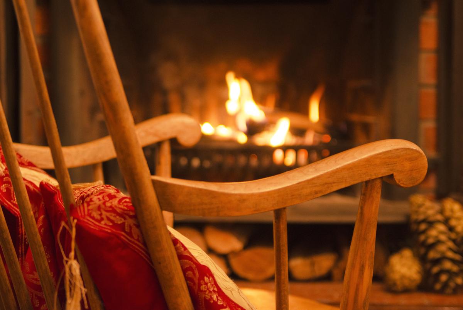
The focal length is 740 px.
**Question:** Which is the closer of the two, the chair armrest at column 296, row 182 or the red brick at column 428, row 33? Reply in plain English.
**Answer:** The chair armrest is in front.

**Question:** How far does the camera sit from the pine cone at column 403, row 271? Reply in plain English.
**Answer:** About 1.95 m.

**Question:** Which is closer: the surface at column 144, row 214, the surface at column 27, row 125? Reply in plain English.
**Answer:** The surface at column 144, row 214 is nearer the lens.

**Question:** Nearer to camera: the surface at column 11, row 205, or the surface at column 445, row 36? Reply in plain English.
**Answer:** The surface at column 11, row 205, it seems.

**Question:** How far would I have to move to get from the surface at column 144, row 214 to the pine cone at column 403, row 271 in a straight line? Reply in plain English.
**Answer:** The distance is about 1.09 m.

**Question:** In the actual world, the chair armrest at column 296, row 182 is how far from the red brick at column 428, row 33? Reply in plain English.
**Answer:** That's roughly 1.09 m.

